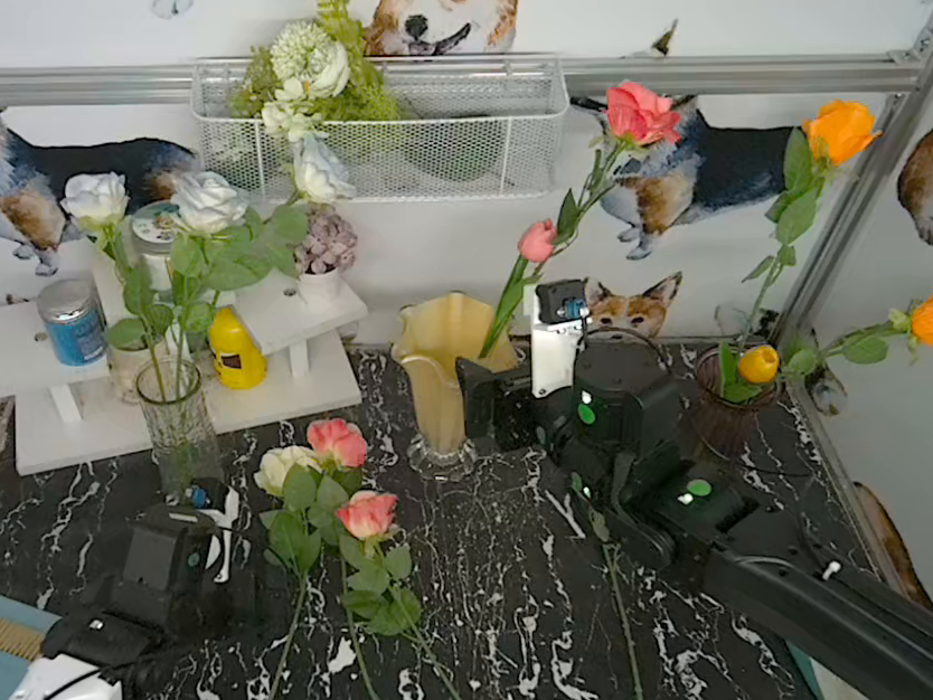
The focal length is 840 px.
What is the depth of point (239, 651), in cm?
94.3
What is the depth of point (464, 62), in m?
0.950
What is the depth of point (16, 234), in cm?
111.5
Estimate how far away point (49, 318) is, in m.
0.956
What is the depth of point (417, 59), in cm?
95.7
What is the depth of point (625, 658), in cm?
93.0
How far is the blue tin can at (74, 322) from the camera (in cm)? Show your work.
Physical size ≈ 11.0 cm
Edge pixels: (61, 276), (87, 367)
Size in pixels = sqrt((87 - 61)^2 + (367 - 276)^2) = 95 px
Distance from the camera = focal length * physical size / size in pixels = 840 * 11.0 / 95 = 97.3 cm
